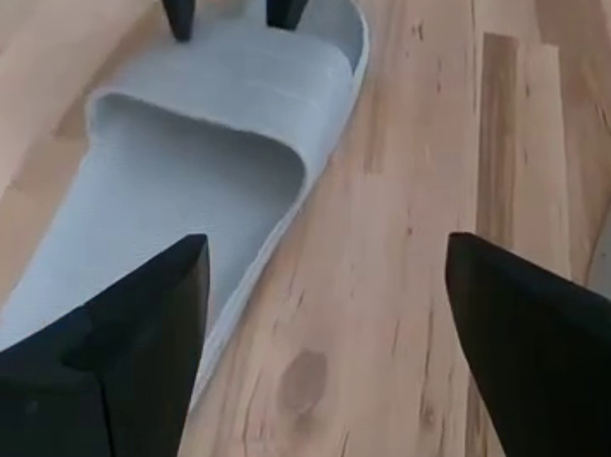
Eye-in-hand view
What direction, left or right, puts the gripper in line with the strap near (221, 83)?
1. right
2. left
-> 2
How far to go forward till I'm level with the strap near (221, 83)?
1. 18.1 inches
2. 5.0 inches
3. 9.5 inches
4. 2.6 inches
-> 2
